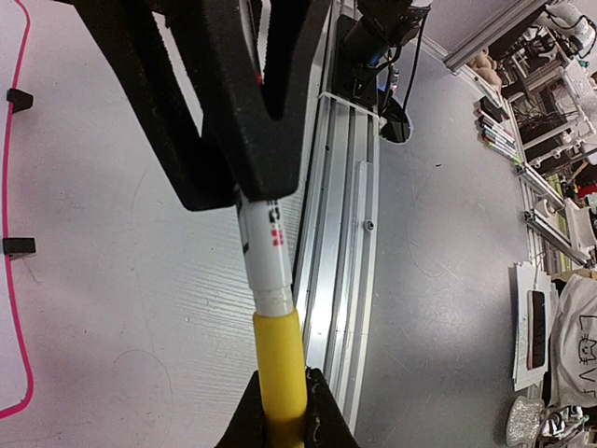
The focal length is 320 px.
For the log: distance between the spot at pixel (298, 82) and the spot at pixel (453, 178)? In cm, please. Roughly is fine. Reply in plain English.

Roughly 49 cm.

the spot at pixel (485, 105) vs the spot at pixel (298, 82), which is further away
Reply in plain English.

The spot at pixel (485, 105).

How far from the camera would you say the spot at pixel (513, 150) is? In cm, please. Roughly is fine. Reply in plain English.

Somewhere near 61 cm.

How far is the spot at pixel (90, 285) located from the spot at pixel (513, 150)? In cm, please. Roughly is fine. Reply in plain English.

They're about 83 cm apart.

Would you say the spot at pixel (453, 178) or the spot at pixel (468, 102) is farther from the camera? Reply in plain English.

the spot at pixel (468, 102)

